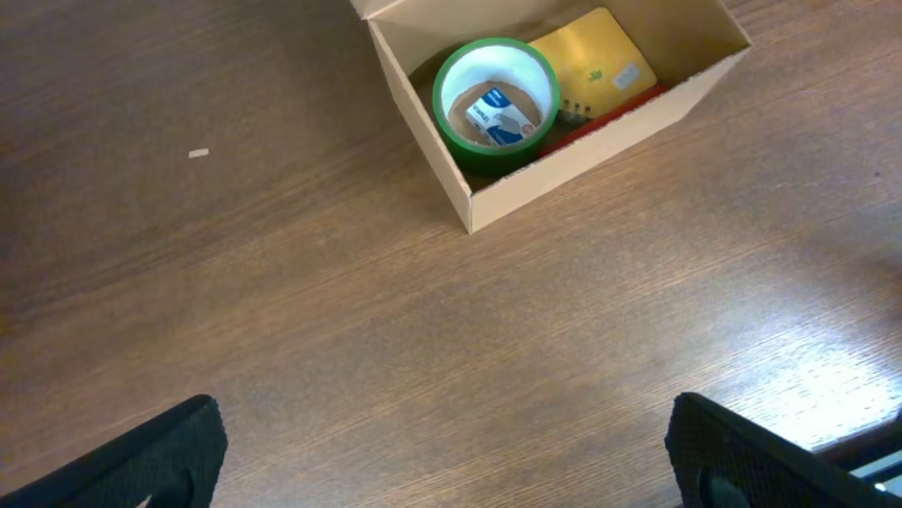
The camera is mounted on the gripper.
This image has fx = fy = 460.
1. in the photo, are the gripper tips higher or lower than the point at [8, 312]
lower
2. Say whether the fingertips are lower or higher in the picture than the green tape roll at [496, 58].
lower
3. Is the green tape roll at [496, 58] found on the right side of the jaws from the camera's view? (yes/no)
yes
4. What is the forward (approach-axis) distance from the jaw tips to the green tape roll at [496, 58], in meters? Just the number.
0.310
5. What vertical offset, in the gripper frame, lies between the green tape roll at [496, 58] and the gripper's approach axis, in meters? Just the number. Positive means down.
-0.053
